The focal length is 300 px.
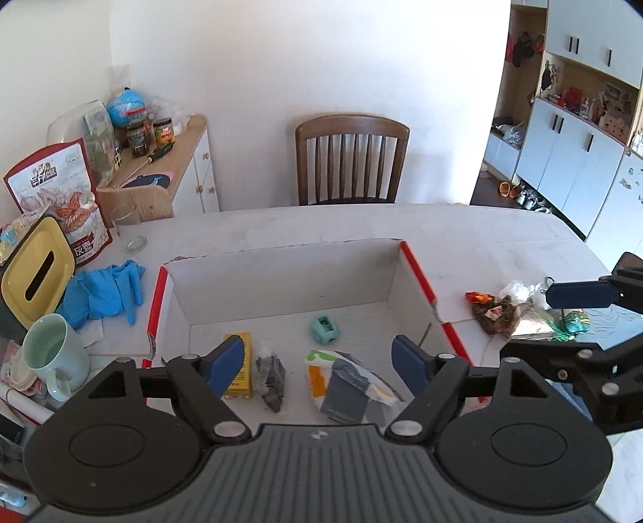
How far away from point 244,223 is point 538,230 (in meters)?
0.665

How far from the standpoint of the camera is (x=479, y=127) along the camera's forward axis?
120.7 cm

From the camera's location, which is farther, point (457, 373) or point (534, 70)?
point (534, 70)

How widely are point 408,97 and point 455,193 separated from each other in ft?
1.991

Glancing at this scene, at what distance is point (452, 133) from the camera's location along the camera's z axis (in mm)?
1216

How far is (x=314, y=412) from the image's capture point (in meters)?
0.293

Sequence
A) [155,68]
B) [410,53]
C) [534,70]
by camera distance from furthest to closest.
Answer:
1. [534,70]
2. [410,53]
3. [155,68]

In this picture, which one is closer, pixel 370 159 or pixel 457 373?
pixel 457 373

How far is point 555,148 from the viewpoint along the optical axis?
1784 mm

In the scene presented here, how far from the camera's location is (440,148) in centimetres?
126.3

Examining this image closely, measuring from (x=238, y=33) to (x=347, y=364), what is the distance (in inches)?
42.43

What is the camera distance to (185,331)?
342 mm

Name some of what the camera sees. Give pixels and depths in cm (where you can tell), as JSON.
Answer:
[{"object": "box", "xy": [418, 278], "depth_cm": 30.6}, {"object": "yellow carton", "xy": [245, 375]}]

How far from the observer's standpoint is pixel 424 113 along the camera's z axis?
1.133 metres

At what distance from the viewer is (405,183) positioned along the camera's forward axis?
1.357 m

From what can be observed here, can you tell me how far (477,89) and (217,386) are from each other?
1.475m

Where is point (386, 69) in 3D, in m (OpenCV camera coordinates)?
(0.254, -0.748, 0.981)

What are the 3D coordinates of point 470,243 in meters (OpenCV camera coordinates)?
(0.285, -0.035, 0.527)
